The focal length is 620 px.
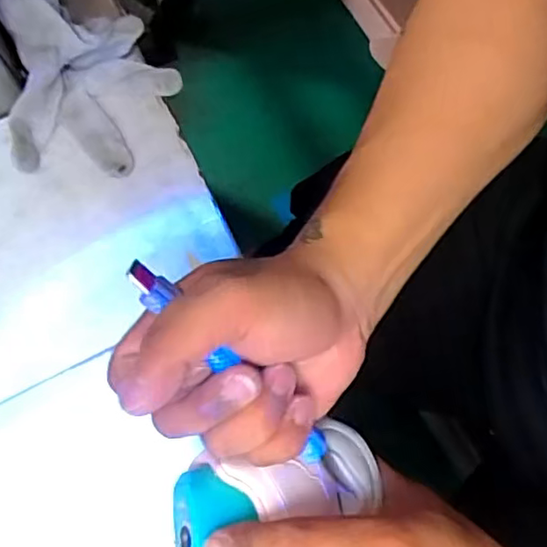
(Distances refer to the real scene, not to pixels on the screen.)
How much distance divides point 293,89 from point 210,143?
217 mm

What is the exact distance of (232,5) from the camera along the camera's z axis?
4.305ft

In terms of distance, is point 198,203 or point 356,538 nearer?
point 356,538

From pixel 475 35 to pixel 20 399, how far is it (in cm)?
35.4

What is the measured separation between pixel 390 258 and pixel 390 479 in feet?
0.40

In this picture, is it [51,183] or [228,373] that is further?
[51,183]

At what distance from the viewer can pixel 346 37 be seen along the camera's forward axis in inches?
52.78

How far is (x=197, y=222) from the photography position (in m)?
0.44

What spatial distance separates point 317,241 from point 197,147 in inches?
39.63

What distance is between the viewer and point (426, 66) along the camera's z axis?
0.32 m

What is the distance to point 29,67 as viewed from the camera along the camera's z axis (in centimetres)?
45.9

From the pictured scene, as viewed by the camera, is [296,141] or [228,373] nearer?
[228,373]

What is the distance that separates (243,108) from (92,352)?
0.96 m

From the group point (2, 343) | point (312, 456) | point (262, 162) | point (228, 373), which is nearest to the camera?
point (228, 373)

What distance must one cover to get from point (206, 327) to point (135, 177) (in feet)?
0.72

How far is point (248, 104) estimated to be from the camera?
130.0 cm

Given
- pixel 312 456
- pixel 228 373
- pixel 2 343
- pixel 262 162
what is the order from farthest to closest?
pixel 262 162, pixel 2 343, pixel 312 456, pixel 228 373

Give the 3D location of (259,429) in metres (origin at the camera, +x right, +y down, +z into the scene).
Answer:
(-0.006, 0.070, 0.277)

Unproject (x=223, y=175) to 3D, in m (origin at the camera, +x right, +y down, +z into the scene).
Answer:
(-0.100, -0.197, 1.257)

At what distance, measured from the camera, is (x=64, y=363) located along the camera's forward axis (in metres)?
0.42

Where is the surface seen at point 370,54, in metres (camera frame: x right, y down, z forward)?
(0.208, -0.466, 1.332)

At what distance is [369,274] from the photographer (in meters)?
0.30

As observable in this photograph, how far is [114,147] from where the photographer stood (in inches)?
17.69
